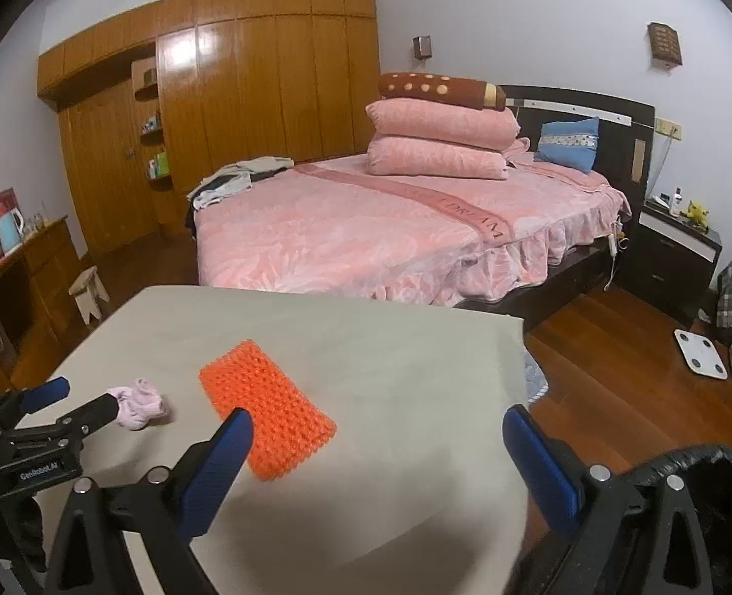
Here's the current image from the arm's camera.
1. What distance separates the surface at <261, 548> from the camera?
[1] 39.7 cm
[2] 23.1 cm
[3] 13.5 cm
[3] 13.5 cm
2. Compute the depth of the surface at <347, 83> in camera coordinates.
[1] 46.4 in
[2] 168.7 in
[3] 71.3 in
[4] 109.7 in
[4] 109.7 in
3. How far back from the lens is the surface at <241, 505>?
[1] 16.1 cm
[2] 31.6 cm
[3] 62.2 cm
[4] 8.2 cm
[1] 16.1 cm
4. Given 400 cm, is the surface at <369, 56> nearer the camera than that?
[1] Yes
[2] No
[1] Yes
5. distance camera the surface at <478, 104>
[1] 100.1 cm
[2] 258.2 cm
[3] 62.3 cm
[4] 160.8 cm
[1] 100.1 cm
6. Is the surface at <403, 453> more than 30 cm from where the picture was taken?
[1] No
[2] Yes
[1] No
